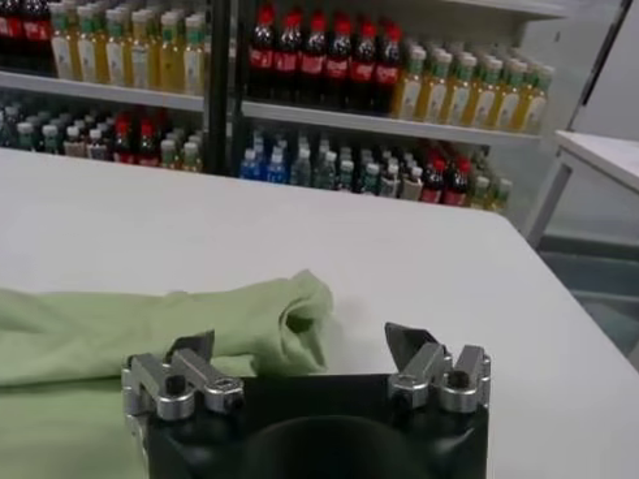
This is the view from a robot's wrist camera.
lens-to-pixel (380,63) distance: 4.0 feet
depth of pixel (518,46): 5.0 feet
pixel (445,176) depth value: 4.5 feet
